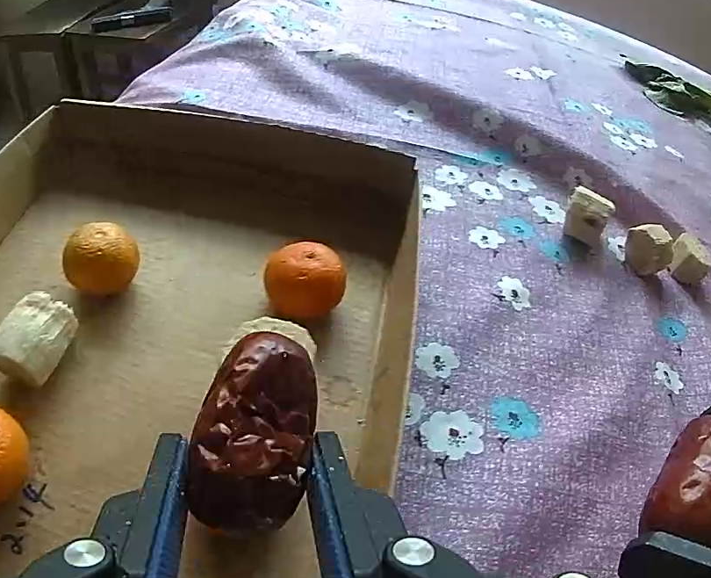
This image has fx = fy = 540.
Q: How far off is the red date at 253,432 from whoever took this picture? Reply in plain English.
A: Roughly 103 mm.
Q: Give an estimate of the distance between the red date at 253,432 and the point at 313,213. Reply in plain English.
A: approx 183 mm
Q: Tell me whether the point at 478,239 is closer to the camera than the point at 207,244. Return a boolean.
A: False
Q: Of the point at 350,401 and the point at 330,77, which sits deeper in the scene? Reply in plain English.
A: It's the point at 330,77.
